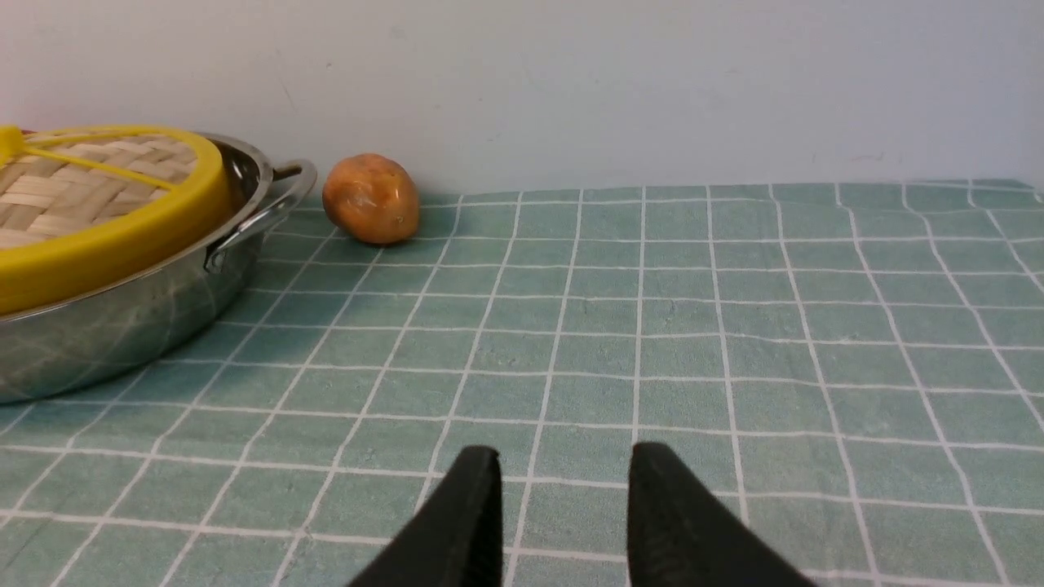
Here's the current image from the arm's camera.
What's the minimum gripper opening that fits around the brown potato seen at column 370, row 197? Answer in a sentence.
I'd estimate 0.066 m.

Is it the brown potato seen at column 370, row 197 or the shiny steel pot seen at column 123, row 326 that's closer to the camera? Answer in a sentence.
The shiny steel pot is closer.

